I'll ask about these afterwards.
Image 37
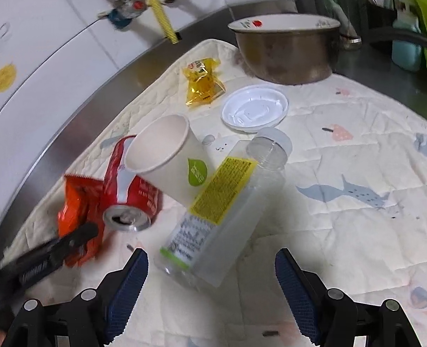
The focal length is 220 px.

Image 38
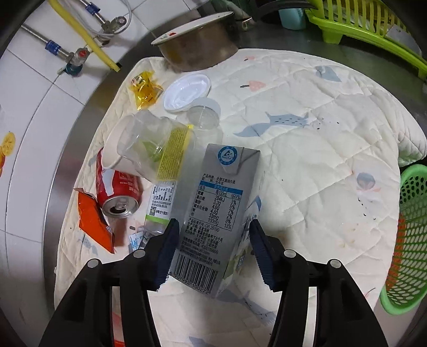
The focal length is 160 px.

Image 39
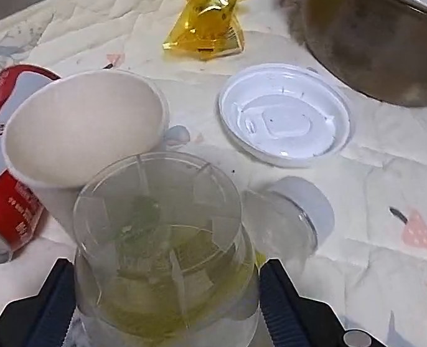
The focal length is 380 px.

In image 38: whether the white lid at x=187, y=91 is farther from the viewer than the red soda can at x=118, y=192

Yes

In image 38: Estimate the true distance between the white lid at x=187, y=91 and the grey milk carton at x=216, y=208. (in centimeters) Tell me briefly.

Close to 24.8 centimeters.

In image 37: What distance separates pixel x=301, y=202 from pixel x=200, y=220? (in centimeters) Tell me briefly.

They're about 9.9 centimeters apart.

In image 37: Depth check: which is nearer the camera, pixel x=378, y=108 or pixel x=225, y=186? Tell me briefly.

Should be pixel x=225, y=186.

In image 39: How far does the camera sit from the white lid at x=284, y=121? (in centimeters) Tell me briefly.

About 27.0 centimeters from the camera.

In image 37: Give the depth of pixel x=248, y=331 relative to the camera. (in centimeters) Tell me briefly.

Around 13.8 centimeters.

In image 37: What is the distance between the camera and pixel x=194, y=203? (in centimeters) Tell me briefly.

17.1 centimeters.

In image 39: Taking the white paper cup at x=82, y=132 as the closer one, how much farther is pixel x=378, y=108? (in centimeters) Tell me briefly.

Something like 11.8 centimeters.

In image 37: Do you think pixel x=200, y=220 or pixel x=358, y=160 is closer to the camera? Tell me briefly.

The closer one is pixel x=200, y=220.

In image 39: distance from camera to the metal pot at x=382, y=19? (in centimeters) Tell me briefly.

About 24.2 centimeters from the camera.

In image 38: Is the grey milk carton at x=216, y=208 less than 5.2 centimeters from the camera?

No

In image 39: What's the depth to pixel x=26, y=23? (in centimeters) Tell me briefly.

Roughly 27.2 centimeters from the viewpoint.

